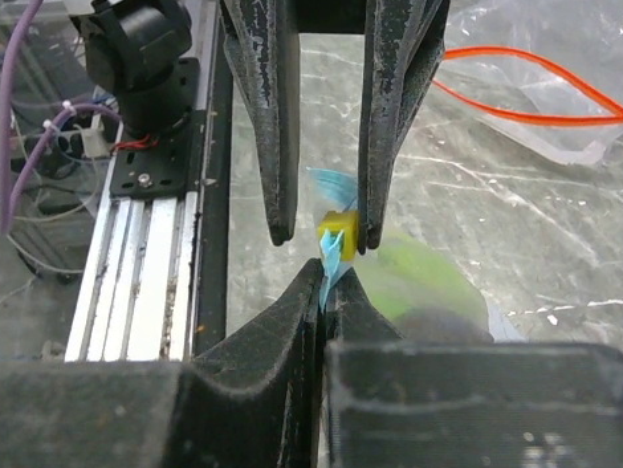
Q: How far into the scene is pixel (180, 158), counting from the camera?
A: approximately 50.8 cm
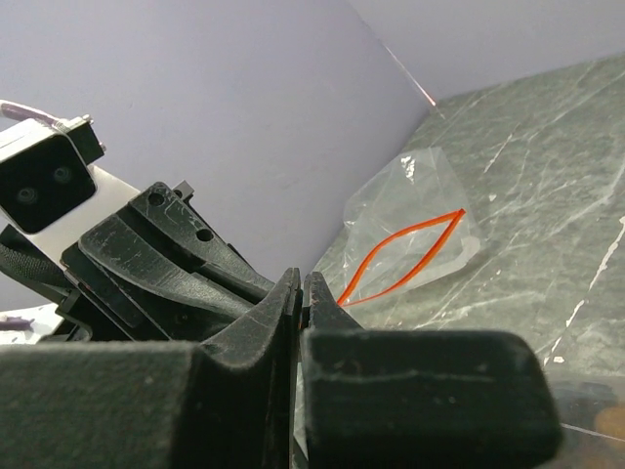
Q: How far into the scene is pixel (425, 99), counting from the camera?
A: approximately 90.4 cm
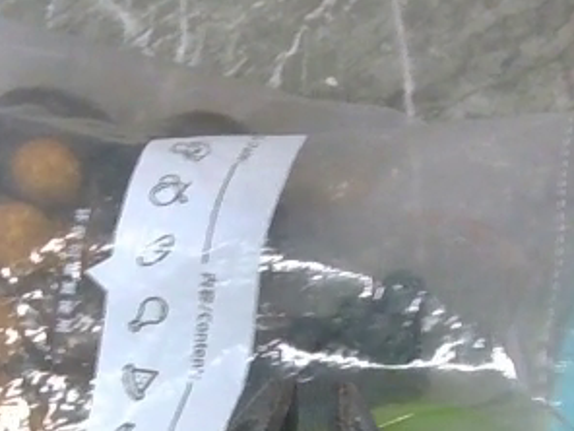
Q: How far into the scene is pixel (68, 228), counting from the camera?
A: approximately 22.1 cm
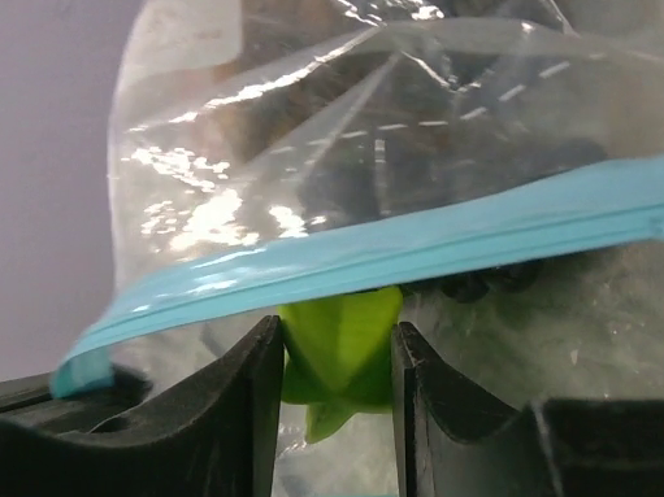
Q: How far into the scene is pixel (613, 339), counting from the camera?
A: approximately 14.5 cm
